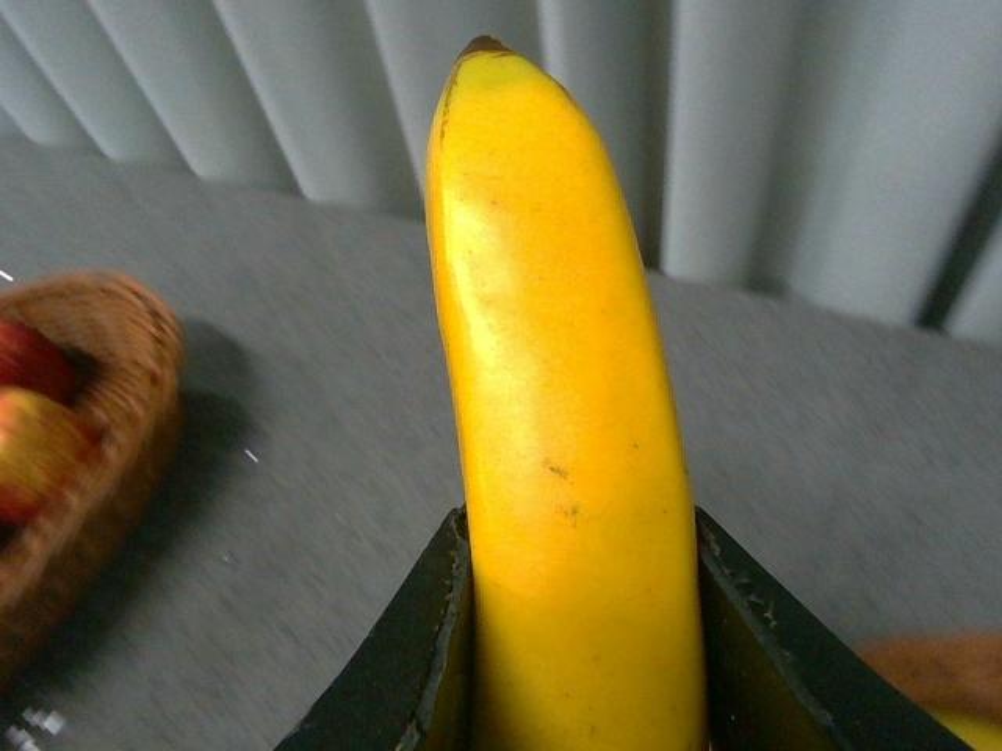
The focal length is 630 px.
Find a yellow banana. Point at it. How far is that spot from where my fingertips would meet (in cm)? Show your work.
Where the fingertips would meet: pixel (550, 523), depth ≈ 10.0 cm
Yellow banana: pixel (556, 438), depth ≈ 7.9 cm
Forward = object depth − fingertip depth = 7.9 − 10.0 = -2.1 cm
Right of the fingertips ≈ -0.1 cm
Down from the fingertips ≈ -1.5 cm
Distance = √(forward² + right² + down²) = √((-2.1)² + (-0.1)² + (-1.5)²) = 2.6 cm
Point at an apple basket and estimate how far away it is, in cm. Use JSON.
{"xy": [77, 454], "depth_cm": 35.9}
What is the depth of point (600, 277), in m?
0.086
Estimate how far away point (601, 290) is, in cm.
8.6
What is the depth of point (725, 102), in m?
0.332
